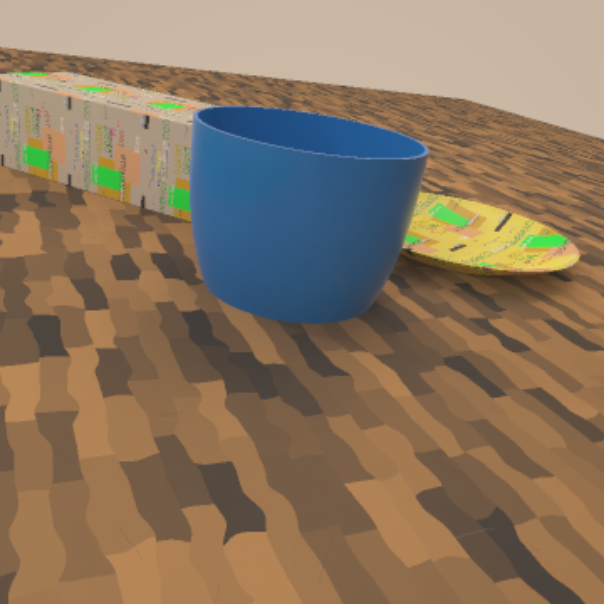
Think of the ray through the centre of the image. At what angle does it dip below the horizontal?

roughly 24 deg

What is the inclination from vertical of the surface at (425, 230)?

roughly 90 deg

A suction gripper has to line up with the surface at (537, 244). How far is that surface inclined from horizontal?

roughly 25 deg

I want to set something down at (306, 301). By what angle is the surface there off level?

roughly 74 deg

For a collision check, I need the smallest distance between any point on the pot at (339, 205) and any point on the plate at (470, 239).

roughly 0.02 metres

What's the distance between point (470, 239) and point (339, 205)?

roughly 0.23 metres

